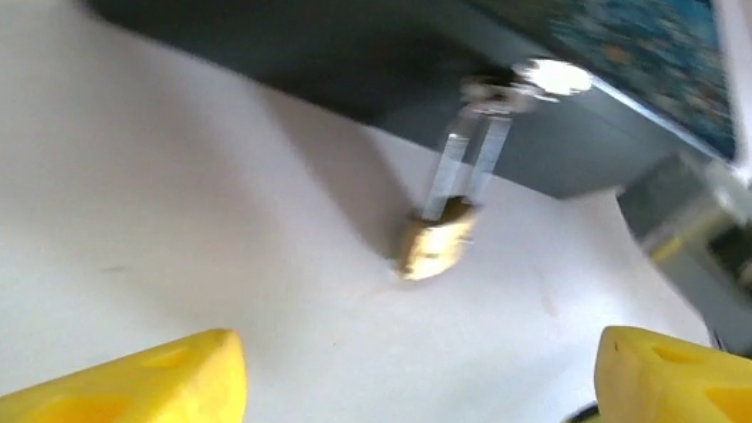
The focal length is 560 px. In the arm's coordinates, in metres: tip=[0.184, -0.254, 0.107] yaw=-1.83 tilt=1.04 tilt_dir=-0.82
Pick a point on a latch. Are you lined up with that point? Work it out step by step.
Latch: at (546, 76)
Going straight down, the gripper lands at: (203, 362)
Gap right in the image ≈ 0.061 m
Gap up in the image ≈ 0.079 m
Image right, in the arm's axes = (cos(yaw), sin(yaw)) = (cos(-1.83), sin(-1.83)) = (-0.256, -0.967)
Image up, in the arm's axes = (-sin(yaw), cos(yaw)) = (0.967, -0.256)
Move = gap right × image right + gap up × image up = 0.061 × (-0.256, -0.967) + 0.079 × (0.967, -0.256) = (0.061, -0.079) m
Goal = tip + move = (0.184, -0.254) + (0.061, -0.079) = (0.245, -0.333) m
Distance to move = √(0.061² + (-0.079)²) = 0.100 m
Lined up (within 0.02 m)? 0.100 ≥ 0.02, so no
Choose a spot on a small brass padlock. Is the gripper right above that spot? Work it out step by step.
Small brass padlock: at (435, 242)
Going straight down, the gripper lands at: (203, 362)
Gap right in the image ≈ 0.071 m
Gap up in the image ≈ 0.041 m
Image right, in the arm's axes = (cos(yaw), sin(yaw)) = (cos(-1.83), sin(-1.83)) = (-0.256, -0.967)
Image up, in the arm's axes = (-sin(yaw), cos(yaw)) = (0.967, -0.256)
Move = gap right × image right + gap up × image up = 0.071 × (-0.256, -0.967) + 0.041 × (0.967, -0.256) = (0.021, -0.079) m
Goal = tip + move = (0.184, -0.254) + (0.021, -0.079) = (0.205, -0.333) m
Distance to move = √(0.021² + (-0.079)²) = 0.082 m
Lined up (within 0.02 m)? 0.082 ≥ 0.02, so no
